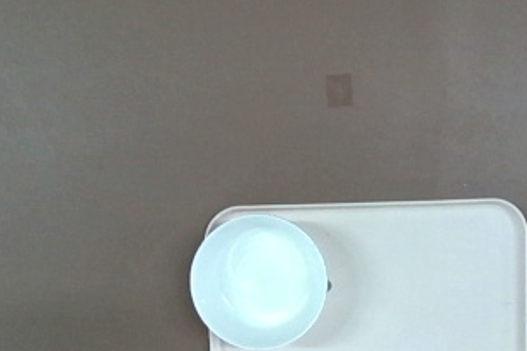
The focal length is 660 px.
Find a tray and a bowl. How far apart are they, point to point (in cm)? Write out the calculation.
Tray: at (415, 345), depth ≈ 64.3 cm
Bowl: at (260, 281), depth ≈ 61.5 cm
Gap in the image plane ≈ 15.9 cm
Depth gap = 64.3 - 61.5 = 2.8 cm
Straight-line distance = √(gap in the image plane² + depth gap²) = √(15.9² + 2.8²) = 16.1 cm
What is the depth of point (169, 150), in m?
0.617
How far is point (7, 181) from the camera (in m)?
0.614
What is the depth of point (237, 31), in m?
0.609
